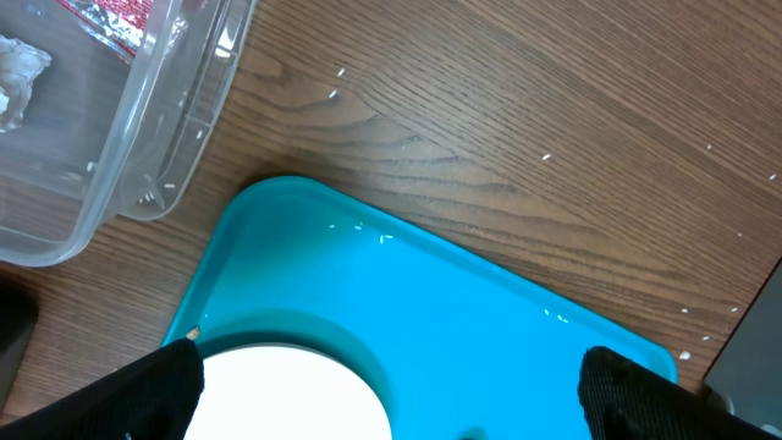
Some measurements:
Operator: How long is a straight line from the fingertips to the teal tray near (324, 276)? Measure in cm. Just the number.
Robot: 19.7
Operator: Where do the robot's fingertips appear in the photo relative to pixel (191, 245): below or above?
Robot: below
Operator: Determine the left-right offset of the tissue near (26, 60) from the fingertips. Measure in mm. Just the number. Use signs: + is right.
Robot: -203
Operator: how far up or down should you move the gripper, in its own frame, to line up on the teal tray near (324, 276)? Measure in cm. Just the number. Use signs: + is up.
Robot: -9.0
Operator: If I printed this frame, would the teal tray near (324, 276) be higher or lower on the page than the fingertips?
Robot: higher
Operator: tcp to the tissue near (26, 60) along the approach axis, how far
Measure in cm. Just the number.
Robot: 16.4
